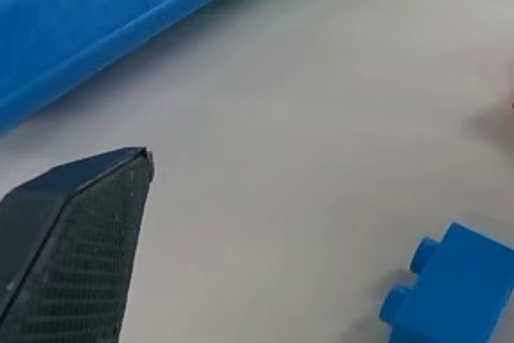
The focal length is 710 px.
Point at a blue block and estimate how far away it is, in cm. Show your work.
Position in the image: (443, 318)
Edges: (415, 284), (494, 326)
Span in pixels = sqrt((494 - 415)**2 + (326 - 284)**2) = 89 px
Real span ~ 2.0 cm
Depth = focal length * real span / span in pixels = 710 * 2.0 / 89 = 16.0 cm
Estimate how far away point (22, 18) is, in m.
0.18
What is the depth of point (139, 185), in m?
0.10
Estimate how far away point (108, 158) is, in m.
0.10
